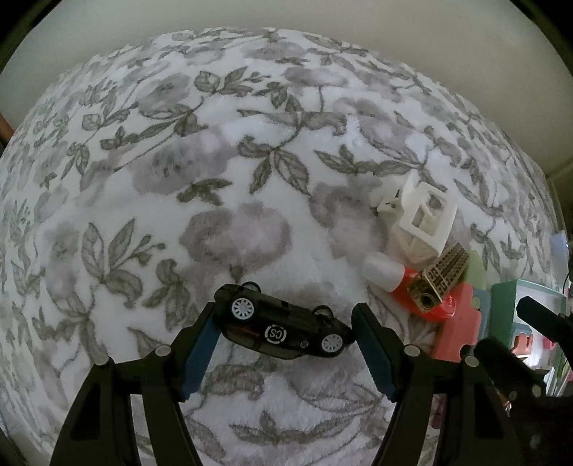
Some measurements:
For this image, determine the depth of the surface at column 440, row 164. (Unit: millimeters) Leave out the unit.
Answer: 171
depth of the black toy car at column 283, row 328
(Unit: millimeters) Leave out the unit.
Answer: 93
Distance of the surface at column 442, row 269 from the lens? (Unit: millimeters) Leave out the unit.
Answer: 106
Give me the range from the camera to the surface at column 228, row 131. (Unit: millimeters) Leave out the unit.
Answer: 148
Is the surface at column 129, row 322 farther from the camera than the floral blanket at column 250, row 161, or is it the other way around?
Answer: floral blanket at column 250, row 161
